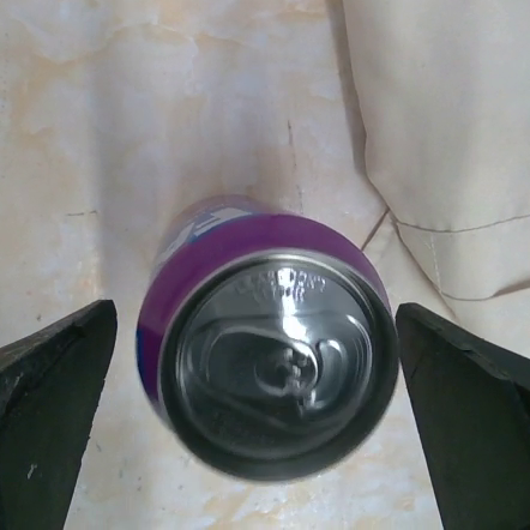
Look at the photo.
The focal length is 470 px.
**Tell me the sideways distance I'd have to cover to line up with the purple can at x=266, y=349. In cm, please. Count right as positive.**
0.3

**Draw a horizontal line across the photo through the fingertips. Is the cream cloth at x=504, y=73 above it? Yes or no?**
yes

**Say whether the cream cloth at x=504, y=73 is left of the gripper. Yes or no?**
no

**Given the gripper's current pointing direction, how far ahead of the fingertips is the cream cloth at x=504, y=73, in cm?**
8.2

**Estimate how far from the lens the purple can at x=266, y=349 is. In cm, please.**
10.1

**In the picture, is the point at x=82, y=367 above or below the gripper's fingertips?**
below

